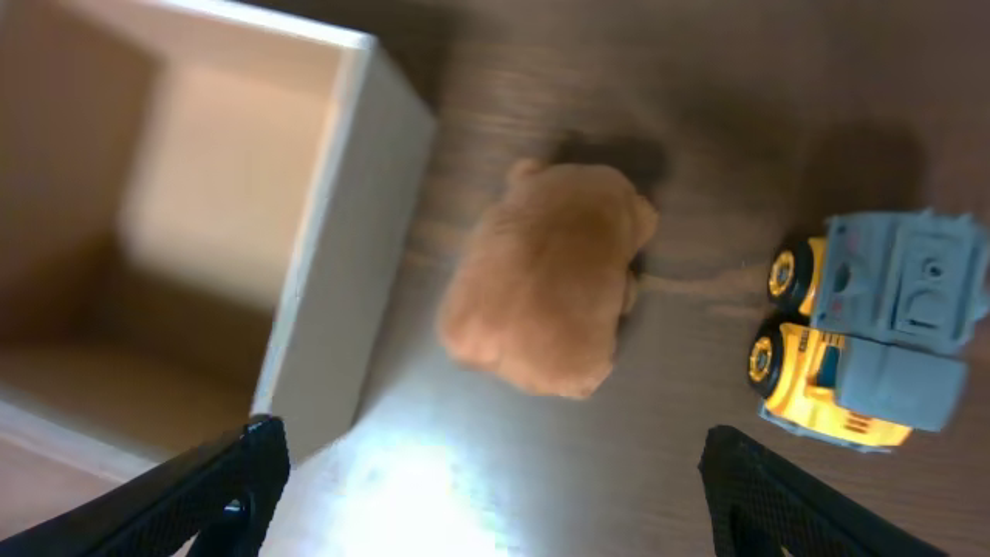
Question: A tight bounding box around the toy truck near column 882, row 348 must grow to also include the plush near column 551, row 294. Which side edge has to be pushed outward, the right or left one?
Answer: left

Question: Hooking the toy truck near column 882, row 348 and towing it rightward across the picture would take it which way, toward the centre or away from the centre?
Answer: away from the centre

